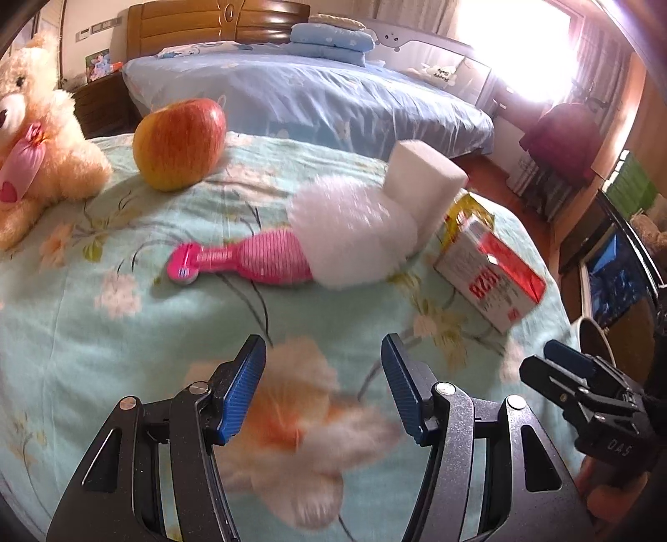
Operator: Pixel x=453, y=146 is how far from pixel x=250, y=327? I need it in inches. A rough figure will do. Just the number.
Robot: 43
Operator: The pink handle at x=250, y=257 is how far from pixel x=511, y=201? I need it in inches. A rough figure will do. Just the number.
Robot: 87
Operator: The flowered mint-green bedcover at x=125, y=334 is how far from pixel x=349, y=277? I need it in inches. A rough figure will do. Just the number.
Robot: 5
